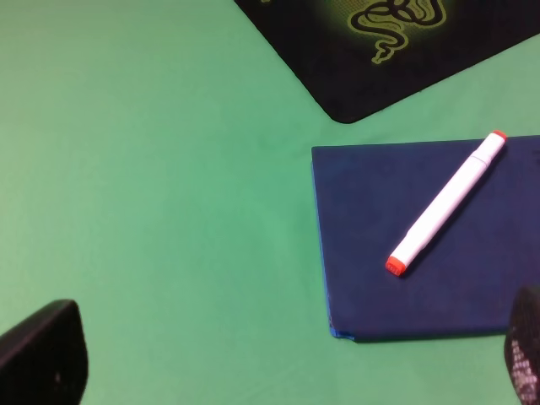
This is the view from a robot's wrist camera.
How far left or right of the fingertips is the notebook cover near x=458, y=288?
1: 12.7 centimeters to the left 2: 12.7 centimeters to the right
Answer: 2
What's the distance to the notebook cover near x=458, y=288 from the camera position?
1: 60.9 centimeters 2: 12.8 centimeters 3: 36.2 centimeters 4: 21.5 centimeters
Answer: 3
